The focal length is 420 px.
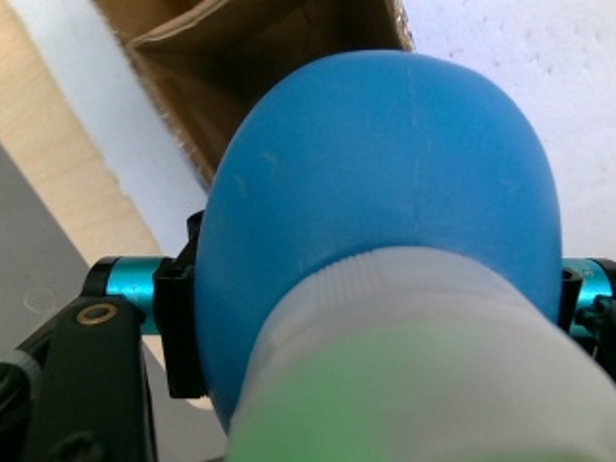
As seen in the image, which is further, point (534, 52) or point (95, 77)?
point (95, 77)

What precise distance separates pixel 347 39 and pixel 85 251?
29.1cm

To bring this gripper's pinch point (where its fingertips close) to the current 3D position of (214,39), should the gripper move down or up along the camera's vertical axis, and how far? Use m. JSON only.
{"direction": "up", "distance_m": 0.110}

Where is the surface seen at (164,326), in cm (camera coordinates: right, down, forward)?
(-3.4, 2.3, 10.0)

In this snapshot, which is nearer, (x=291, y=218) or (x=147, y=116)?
(x=291, y=218)

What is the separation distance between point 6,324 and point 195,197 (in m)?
1.362

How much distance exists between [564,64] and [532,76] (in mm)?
24

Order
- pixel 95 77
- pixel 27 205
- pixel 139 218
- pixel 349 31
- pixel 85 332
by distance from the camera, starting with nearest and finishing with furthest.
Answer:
1. pixel 85 332
2. pixel 349 31
3. pixel 95 77
4. pixel 139 218
5. pixel 27 205

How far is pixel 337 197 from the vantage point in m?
0.081

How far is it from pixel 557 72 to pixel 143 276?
0.325 metres

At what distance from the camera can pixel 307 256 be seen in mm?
80

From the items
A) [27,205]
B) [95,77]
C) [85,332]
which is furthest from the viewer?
[27,205]

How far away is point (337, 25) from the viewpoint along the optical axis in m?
0.297

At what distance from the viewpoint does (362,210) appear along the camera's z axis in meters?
0.080

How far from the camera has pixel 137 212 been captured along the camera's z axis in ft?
1.193

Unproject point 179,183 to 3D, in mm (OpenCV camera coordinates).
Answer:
(-107, -39, 350)

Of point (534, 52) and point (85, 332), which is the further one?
point (534, 52)

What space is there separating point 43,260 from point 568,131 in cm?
138.0

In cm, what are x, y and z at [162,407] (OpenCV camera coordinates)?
(-42.6, 51.7, 122.2)

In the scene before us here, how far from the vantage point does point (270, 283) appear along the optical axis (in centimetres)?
8.2

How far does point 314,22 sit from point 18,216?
1.254 m

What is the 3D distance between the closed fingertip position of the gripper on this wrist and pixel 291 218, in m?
0.036

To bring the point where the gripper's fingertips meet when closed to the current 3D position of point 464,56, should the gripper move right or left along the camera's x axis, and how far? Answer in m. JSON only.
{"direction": "right", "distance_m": 0.104}

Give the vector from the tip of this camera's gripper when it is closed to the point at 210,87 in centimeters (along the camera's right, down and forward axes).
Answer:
(-6.6, -9.0, 12.7)

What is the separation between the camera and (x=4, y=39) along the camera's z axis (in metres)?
0.321

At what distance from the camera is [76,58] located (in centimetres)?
32.0

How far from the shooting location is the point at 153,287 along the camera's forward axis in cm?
10.0
